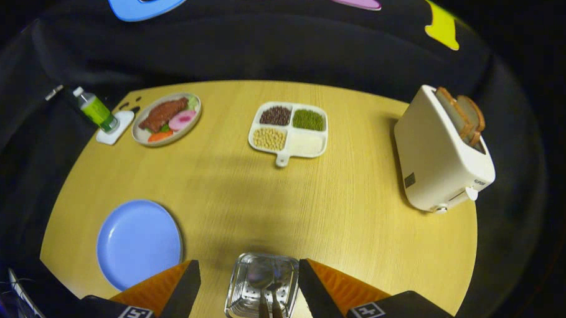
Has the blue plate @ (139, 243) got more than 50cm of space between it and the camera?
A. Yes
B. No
B
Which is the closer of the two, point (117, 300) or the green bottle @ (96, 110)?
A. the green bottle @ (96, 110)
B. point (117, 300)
B
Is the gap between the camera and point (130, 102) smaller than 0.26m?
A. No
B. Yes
A
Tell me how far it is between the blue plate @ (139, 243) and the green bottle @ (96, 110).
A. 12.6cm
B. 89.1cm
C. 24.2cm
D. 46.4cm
D
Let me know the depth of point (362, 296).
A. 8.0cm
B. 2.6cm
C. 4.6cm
A
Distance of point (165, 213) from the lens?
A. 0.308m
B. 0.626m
A
